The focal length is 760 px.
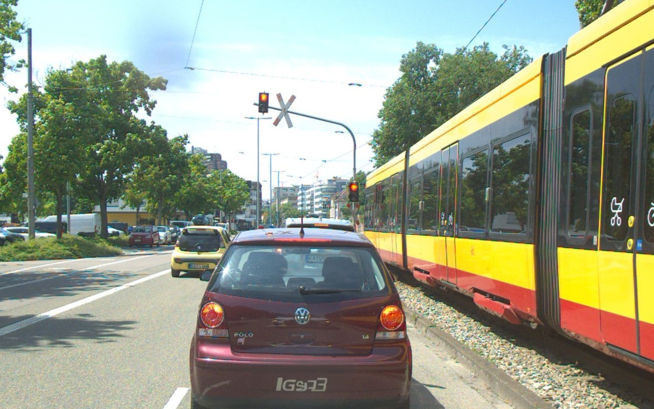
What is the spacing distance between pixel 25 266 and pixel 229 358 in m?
26.6

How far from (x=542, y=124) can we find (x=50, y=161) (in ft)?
112

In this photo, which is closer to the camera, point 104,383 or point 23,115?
point 104,383

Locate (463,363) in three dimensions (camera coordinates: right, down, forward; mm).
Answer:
(1569, 1745, 8796)

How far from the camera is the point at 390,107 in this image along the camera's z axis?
72217 millimetres

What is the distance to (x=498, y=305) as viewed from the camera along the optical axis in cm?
1060

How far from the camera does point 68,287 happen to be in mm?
18212

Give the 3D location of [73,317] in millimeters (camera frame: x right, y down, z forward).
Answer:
(-4100, 1742, 12150)

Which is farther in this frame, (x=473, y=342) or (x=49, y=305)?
(x=49, y=305)

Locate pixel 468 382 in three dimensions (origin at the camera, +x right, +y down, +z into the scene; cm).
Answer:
(143, 172, 772)

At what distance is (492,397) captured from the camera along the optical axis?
23.5 feet

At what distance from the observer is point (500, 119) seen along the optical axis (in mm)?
10694

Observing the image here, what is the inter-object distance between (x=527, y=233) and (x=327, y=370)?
5071 millimetres

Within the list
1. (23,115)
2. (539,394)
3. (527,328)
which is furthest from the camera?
(23,115)

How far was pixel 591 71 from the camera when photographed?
745 cm

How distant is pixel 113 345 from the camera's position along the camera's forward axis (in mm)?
9356

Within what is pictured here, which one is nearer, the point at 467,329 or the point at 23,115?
the point at 467,329

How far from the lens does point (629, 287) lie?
6411 millimetres

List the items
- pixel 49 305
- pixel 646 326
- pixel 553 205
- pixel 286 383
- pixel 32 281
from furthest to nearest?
pixel 32 281, pixel 49 305, pixel 553 205, pixel 646 326, pixel 286 383

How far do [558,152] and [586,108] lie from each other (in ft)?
3.34

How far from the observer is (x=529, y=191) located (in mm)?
9328

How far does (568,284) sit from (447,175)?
653cm

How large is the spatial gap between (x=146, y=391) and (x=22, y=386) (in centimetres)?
117
